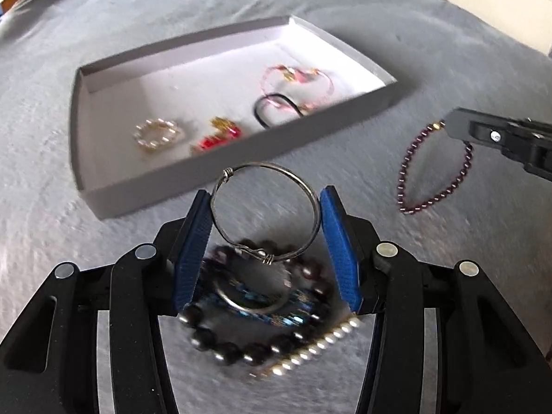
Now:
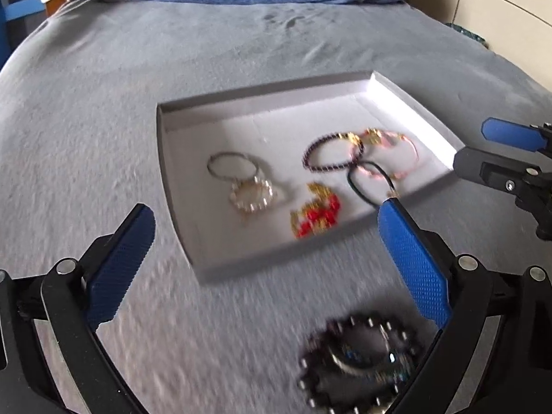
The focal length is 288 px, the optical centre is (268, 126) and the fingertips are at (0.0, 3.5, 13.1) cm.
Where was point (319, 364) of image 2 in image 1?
[203, 298]
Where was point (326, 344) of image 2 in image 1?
[211, 277]
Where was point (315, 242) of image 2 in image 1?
[206, 163]
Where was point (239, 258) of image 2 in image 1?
[125, 180]
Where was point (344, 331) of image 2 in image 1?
[229, 261]
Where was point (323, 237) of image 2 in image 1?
[214, 156]
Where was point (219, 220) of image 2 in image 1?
[123, 158]
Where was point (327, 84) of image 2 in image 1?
[244, 31]
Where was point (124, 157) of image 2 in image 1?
[53, 119]
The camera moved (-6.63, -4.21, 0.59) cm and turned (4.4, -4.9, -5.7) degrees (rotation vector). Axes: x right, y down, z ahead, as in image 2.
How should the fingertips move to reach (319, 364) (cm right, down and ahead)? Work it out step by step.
In image 1: (203, 298)
Lens distortion: too large to triangulate
Depth by eye ~ 12.7 cm
Right of the camera ~ 3.1 cm
Down from the camera ~ 14.4 cm
Offset = (right, down, depth) - fingertips = (3.1, 14.4, 12.7) - (0.0, 3.5, 13.1) = (3.1, 10.9, -0.4) cm
Is that point where the fingertips would close? no
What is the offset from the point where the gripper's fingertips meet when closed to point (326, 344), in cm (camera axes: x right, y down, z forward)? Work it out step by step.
In image 1: (211, 277)
Lens distortion: too large to triangulate
Depth by eye ~ 13.5 cm
Right of the camera ~ 3.5 cm
Down from the camera ~ 13.3 cm
Offset = (right, down, depth) - fingertips = (3.5, 13.3, 13.5) - (0.0, 3.5, 13.1) = (3.5, 9.8, 0.4) cm
Is that point where the fingertips would close? no
